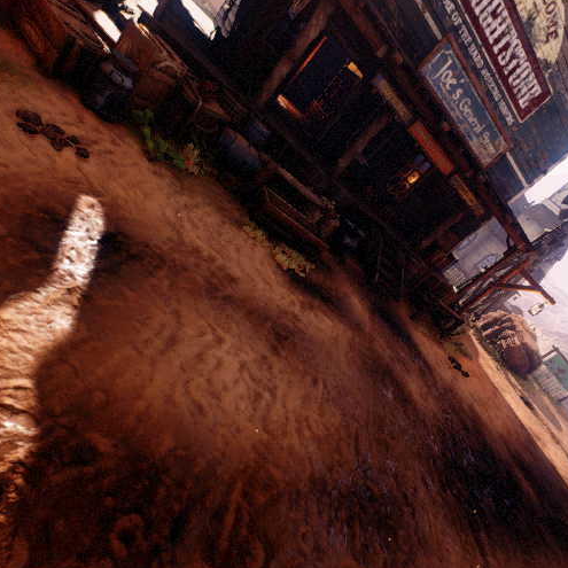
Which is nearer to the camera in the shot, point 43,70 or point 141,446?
point 141,446

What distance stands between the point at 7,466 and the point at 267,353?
255 cm

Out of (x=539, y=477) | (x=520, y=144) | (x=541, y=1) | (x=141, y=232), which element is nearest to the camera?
(x=141, y=232)

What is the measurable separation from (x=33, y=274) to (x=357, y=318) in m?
5.37

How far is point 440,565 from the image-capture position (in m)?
3.50

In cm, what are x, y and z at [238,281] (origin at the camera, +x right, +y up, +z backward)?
(-57, 0, -476)

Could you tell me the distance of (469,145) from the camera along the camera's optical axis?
9365 mm

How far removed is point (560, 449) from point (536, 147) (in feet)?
35.7

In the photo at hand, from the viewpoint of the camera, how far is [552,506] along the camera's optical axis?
7.50 m

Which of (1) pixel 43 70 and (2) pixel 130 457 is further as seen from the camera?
(1) pixel 43 70

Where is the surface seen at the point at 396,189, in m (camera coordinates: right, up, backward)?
(3.85, 3.13, -12.58)

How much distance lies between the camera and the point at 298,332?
4952mm

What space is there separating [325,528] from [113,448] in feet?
6.07

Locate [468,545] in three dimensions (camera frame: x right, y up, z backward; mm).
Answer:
(2287, -3242, -4151)

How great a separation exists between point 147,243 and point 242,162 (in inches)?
153

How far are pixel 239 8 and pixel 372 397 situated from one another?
477 inches

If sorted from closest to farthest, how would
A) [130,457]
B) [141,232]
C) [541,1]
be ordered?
[130,457] → [141,232] → [541,1]

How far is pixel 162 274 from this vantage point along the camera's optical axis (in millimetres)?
3768

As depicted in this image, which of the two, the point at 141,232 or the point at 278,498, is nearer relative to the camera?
the point at 278,498

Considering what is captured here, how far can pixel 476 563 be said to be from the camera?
399 cm

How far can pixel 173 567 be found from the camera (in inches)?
78.2

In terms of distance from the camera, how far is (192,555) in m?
2.09

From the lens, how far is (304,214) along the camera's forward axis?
8.89 m
